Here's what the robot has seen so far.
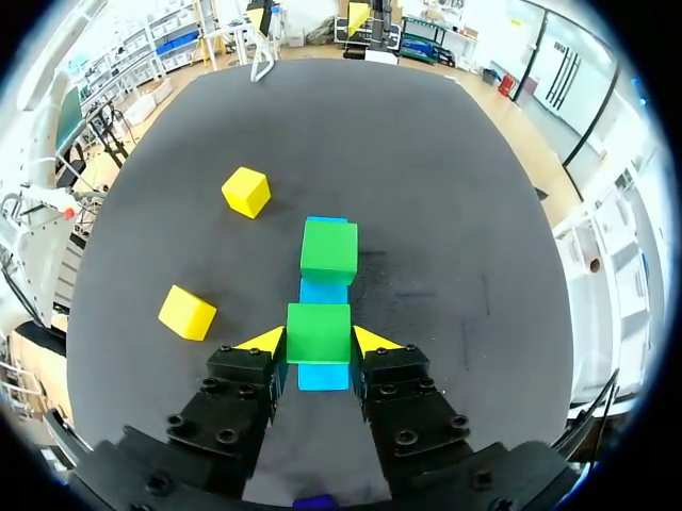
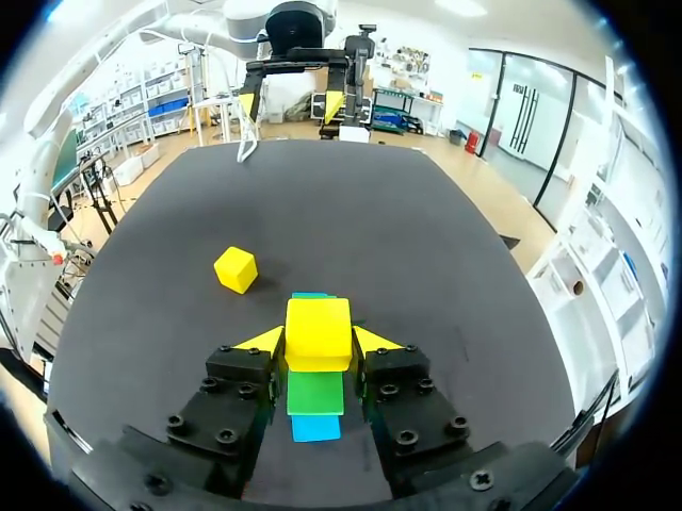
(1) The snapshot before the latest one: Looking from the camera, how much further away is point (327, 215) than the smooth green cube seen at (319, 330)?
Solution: About 3.7 inches further away.
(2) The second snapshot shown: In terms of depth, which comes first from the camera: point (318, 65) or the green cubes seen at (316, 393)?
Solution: The green cubes seen at (316, 393), by the look of it.
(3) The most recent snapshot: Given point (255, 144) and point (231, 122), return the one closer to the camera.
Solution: Point (255, 144) is closer.
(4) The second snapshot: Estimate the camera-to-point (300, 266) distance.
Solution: It's about 9.5 inches away.
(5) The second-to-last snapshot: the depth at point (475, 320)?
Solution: It's about 6.2 inches away.
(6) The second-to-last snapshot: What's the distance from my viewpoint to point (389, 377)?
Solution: Roughly 2.7 inches.
